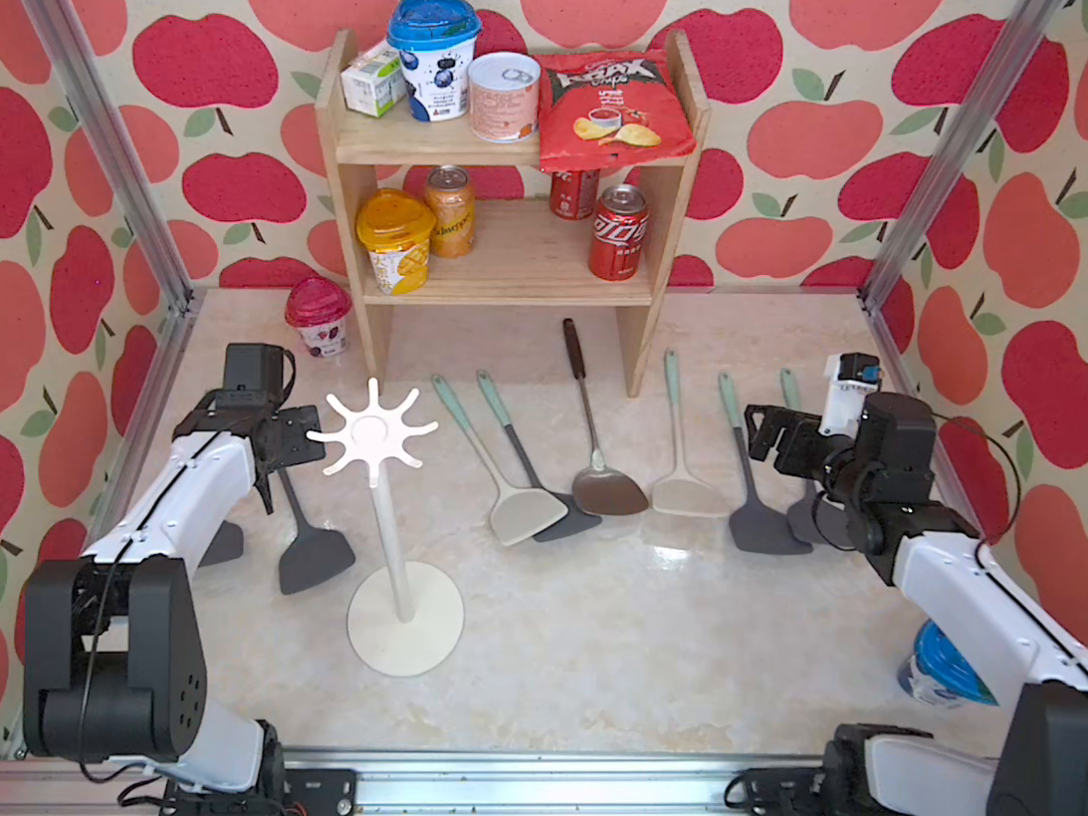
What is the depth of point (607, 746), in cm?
79.7
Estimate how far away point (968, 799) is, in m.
0.52
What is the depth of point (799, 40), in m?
0.95
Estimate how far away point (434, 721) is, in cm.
81.3
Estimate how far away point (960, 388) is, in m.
1.03
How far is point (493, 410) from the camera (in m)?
1.08
